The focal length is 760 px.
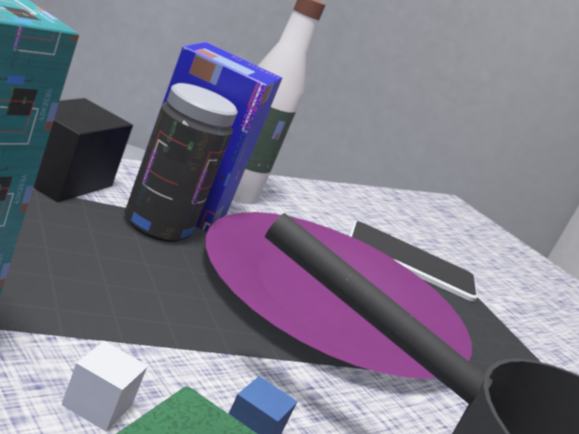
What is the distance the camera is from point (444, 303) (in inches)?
30.48

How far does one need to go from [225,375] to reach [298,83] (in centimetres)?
37.3

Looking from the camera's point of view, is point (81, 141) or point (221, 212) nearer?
point (81, 141)

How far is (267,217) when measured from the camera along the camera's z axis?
793 mm

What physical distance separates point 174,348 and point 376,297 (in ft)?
0.51

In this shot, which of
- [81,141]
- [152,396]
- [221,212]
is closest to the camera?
[152,396]

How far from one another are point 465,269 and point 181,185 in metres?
0.41

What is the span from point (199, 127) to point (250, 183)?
204 millimetres

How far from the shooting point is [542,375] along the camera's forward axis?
1.761 feet

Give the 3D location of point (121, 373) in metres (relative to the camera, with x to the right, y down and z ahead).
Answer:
(-0.098, 0.092, 0.442)

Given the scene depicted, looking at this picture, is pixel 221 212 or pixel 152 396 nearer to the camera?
pixel 152 396

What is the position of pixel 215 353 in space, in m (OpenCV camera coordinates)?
(-0.055, 0.100, 0.558)

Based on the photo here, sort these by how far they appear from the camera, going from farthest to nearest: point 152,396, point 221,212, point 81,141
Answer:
point 221,212, point 81,141, point 152,396

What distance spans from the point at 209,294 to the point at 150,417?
0.23 m

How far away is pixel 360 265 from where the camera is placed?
2.621ft

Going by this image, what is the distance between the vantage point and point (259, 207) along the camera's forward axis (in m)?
0.86

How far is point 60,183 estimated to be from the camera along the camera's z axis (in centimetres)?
66.5

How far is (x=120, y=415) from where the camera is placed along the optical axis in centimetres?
45.4

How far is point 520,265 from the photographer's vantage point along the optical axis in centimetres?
105.5

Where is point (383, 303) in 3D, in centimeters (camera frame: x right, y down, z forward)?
(6.1, 5.5, 48.8)

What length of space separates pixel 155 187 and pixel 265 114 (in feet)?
0.48

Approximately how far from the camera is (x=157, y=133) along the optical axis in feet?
2.15
